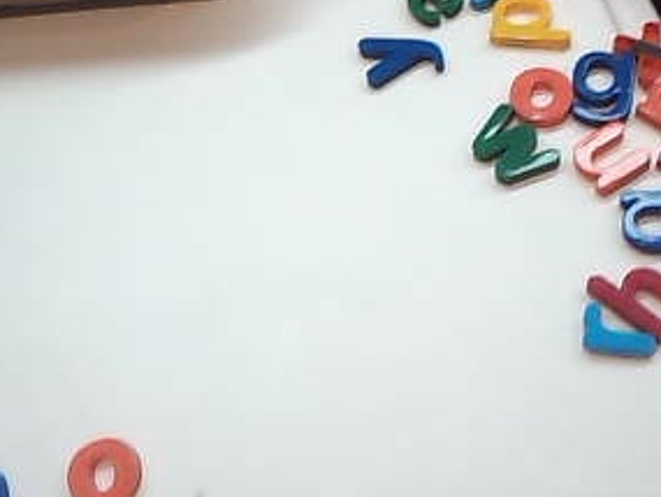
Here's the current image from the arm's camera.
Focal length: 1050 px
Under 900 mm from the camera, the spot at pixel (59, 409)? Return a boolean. true
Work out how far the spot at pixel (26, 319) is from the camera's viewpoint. 400 mm
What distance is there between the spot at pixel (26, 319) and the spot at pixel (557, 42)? 230 mm
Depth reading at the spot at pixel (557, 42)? 409 mm
